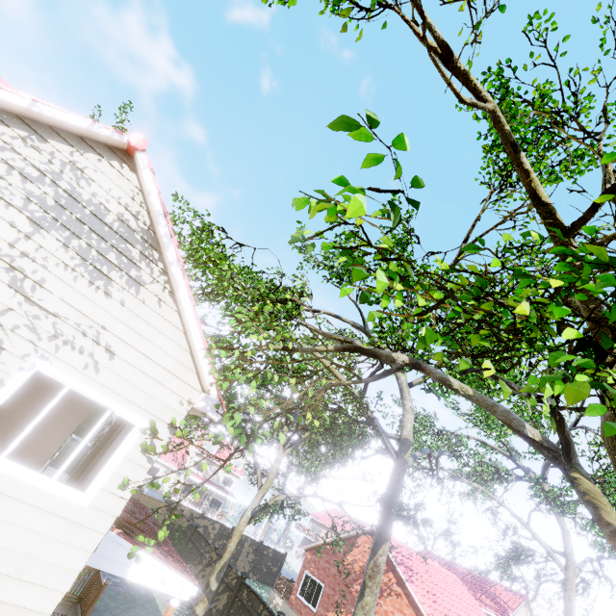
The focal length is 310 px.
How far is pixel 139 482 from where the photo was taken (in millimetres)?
5223

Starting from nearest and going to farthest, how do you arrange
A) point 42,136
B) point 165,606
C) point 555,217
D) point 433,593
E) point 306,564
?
point 42,136
point 555,217
point 165,606
point 433,593
point 306,564

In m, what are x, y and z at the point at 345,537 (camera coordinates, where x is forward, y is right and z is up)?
(20.25, 2.44, -15.09)

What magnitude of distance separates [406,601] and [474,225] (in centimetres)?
1997

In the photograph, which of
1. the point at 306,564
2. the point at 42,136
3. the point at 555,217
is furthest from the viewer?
the point at 306,564

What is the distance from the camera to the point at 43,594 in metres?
4.32

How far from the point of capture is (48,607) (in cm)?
432

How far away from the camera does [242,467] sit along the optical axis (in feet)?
151

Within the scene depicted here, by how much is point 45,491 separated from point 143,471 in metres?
1.30

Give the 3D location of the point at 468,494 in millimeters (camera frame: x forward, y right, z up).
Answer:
(29750, 15479, -17989)

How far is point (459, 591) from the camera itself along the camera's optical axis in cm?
2064

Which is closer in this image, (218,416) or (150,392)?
(150,392)

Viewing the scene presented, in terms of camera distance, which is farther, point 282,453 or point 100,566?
point 282,453

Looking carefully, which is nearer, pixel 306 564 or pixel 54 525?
pixel 54 525

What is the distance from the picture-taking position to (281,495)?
46.3 ft

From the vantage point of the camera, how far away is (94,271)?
17.8 feet

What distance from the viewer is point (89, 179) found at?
222 inches

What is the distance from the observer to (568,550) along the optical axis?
2898 cm

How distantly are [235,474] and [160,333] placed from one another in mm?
46006

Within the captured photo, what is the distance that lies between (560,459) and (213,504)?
48.3m

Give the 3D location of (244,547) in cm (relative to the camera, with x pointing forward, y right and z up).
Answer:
(2519, -516, -1956)

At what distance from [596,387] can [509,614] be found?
48.6 meters

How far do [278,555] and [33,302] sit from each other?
30.8 m
